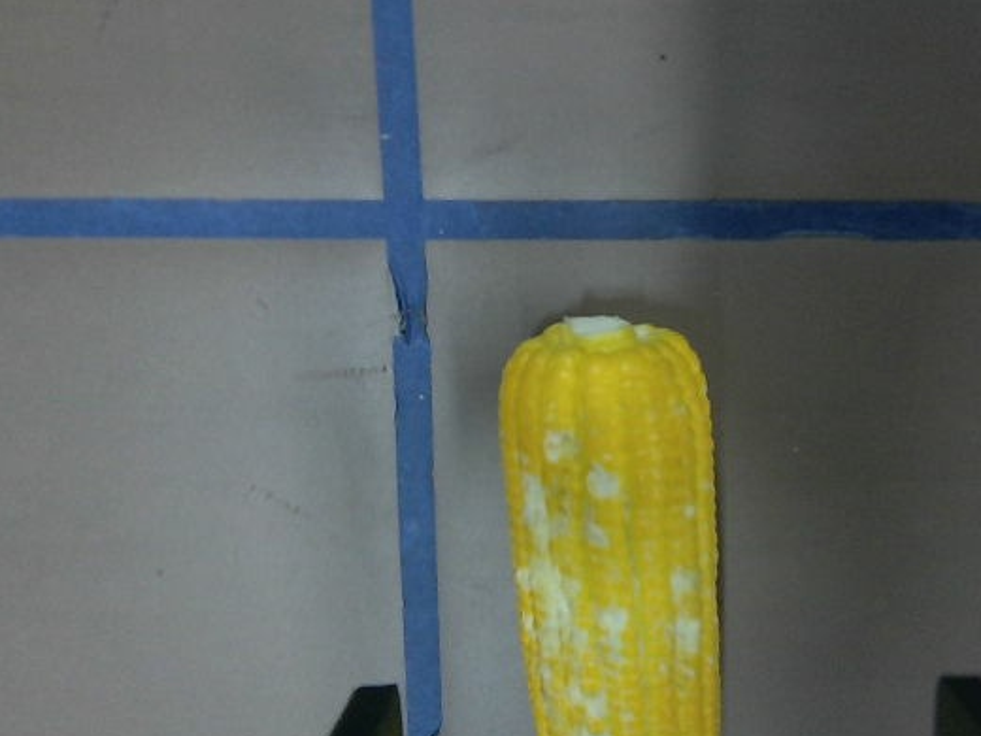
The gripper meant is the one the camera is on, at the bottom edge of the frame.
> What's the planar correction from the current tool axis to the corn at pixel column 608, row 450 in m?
Needs 0.010 metres to the left and 0.041 metres up to point at the corn.
